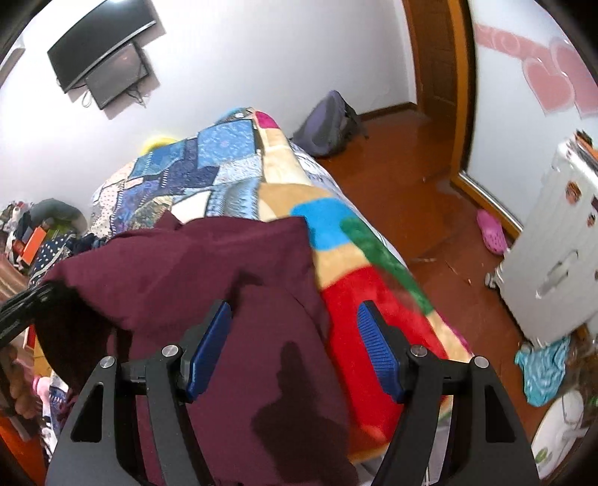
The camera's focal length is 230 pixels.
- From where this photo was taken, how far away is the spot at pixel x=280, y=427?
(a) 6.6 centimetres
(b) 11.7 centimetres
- (b)
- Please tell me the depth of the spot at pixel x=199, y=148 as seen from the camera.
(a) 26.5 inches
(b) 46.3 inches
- (a)
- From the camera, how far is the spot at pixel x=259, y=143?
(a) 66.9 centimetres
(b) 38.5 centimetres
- (a)
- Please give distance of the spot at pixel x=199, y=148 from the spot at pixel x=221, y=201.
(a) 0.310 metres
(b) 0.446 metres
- (b)
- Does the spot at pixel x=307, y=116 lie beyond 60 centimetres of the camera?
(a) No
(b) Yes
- (b)
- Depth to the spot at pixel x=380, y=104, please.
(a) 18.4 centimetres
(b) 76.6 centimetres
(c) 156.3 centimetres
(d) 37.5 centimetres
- (c)
